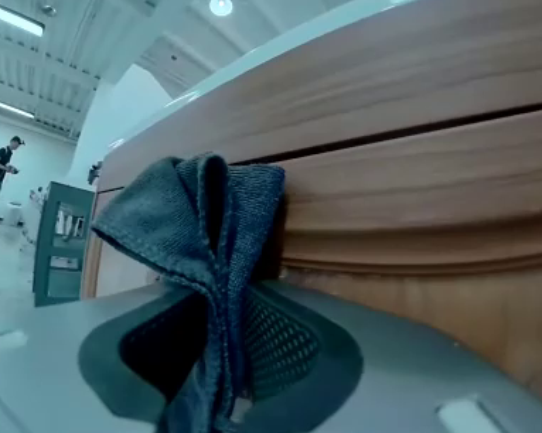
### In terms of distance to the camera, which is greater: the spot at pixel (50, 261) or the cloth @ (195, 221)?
spot at pixel (50, 261)

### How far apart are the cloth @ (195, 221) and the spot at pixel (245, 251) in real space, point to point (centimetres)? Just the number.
2.9

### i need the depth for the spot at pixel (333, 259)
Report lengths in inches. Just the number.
3.8

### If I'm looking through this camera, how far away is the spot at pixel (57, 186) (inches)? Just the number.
27.0

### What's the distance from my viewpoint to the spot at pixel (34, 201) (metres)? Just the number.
1.719

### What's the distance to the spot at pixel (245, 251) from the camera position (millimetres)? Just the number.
107

